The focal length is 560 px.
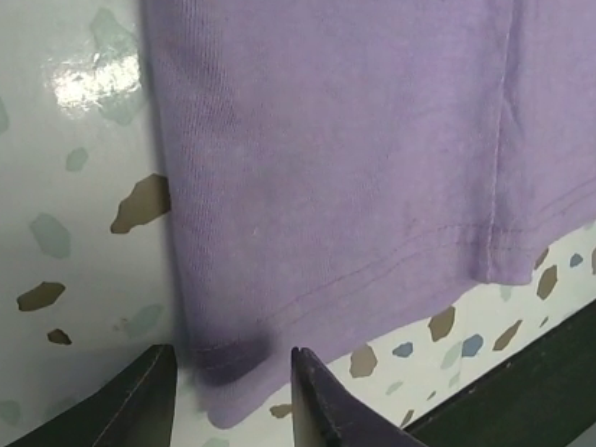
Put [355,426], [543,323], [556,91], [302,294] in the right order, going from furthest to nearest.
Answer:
[543,323] → [556,91] → [302,294] → [355,426]

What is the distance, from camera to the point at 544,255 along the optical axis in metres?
0.25

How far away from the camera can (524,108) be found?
184 millimetres

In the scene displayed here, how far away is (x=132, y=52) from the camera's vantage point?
0.371 ft

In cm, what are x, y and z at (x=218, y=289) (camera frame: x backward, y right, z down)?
(-14.3, -2.0, 1.7)

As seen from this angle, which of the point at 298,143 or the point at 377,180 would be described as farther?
the point at 377,180

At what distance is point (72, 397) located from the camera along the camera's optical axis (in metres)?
0.14

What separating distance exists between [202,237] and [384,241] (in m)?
0.06

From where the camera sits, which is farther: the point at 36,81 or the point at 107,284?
the point at 107,284

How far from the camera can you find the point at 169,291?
0.461 ft

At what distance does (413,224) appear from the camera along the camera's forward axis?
0.18 meters

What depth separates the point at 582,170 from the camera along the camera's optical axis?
0.22 metres

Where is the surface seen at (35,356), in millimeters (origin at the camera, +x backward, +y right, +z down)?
(-125, -61, 31)

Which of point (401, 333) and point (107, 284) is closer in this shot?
point (107, 284)

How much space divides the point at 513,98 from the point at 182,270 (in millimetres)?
115

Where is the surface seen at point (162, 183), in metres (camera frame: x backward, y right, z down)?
(-0.128, -0.031, -0.009)

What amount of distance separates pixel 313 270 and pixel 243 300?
0.93 inches

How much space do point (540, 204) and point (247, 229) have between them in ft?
0.39

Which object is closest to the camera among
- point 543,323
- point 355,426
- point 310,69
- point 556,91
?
point 355,426

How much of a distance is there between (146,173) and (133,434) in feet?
0.19

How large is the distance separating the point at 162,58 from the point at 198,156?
22 mm

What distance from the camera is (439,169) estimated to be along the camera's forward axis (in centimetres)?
17.6

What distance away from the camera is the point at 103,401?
0.10m
